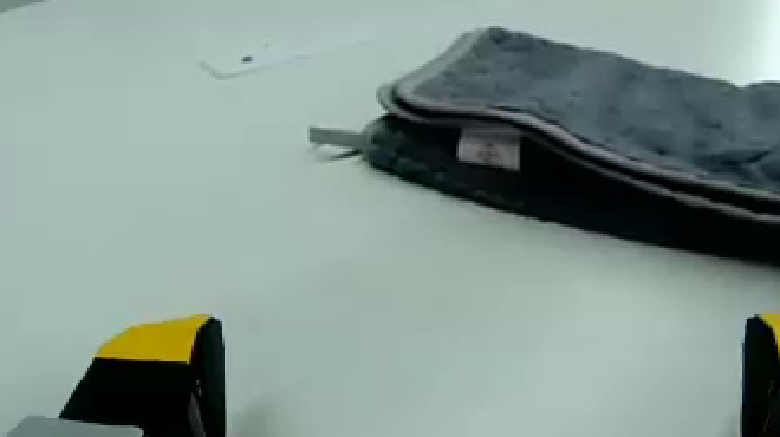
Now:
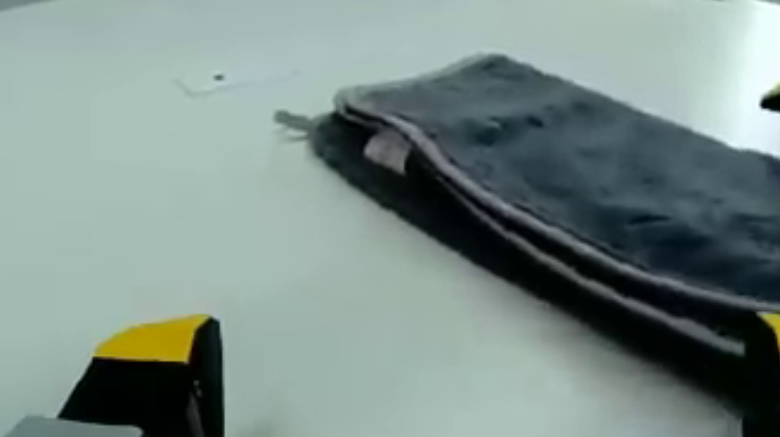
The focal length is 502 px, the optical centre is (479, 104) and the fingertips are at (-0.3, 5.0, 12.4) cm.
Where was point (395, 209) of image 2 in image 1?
[427, 182]
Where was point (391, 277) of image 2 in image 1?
[422, 255]
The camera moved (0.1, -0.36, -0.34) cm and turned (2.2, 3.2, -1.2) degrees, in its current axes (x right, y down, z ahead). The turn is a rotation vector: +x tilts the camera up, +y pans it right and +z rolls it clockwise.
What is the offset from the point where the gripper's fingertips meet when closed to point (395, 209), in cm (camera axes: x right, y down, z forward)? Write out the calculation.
Same point in image 1: (427, 182)
Lens distortion: small
Corrected for the turn = (427, 182) rotated by (-2.2, -3.2, 1.2) degrees = (396, 201)
Parallax in y = 201 - 209 = -8 px, too small to triangulate
Estimated depth: about 24.5 cm
Right of the camera = (x - centre x) * depth / focal length = (395 - 479) * 24.5 / 502 = -4.1 cm
Down from the camera = (y - centre y) * depth / focal length = (209 - 104) * 24.5 / 502 = 5.1 cm
Offset = (right, down, depth) - fingertips = (-4.1, 5.1, 24.5) - (-0.3, 5.0, 12.4) = (-3.8, 0.1, 12.1) cm
Is that point where the fingertips would close? no
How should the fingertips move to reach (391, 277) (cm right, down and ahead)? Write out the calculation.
Same point in image 1: (422, 255)
Lens distortion: small
Corrected for the turn = (422, 255) rotated by (-2.2, -3.2, 1.2) degrees = (389, 276)
Parallax in x = 389 - 391 = -2 px, too small to triangulate
Estimated depth: about 19.9 cm
Right of the camera: about -3.7 cm
Down from the camera: about 7.3 cm
Offset = (right, down, depth) - fingertips = (-3.7, 7.3, 19.9) - (-0.3, 5.0, 12.4) = (-3.4, 2.3, 7.5) cm
Is that point where the fingertips would close? no
